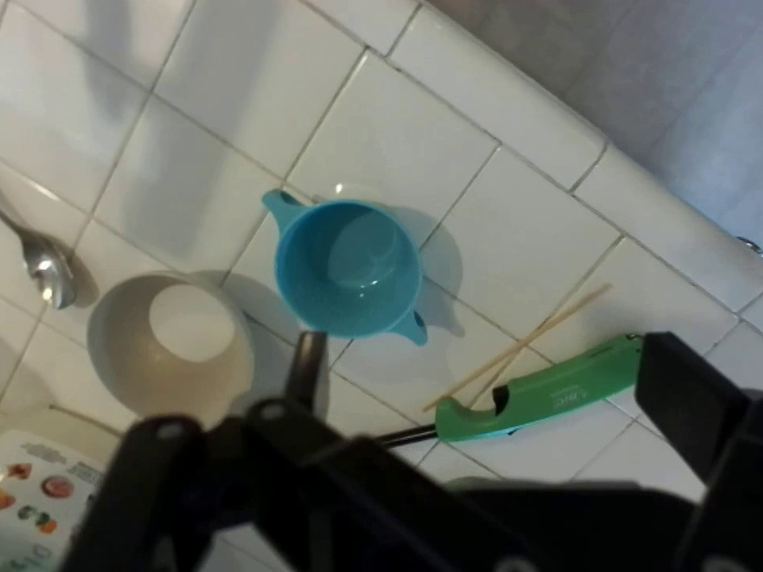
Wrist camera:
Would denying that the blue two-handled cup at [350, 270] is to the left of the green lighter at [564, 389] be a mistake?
yes
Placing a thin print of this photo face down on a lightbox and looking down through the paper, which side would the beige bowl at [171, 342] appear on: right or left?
right
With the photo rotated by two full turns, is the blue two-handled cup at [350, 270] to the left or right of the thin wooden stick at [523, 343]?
left
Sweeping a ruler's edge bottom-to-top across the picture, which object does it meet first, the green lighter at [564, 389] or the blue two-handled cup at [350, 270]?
the green lighter
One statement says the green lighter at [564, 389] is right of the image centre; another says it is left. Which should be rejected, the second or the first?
the second
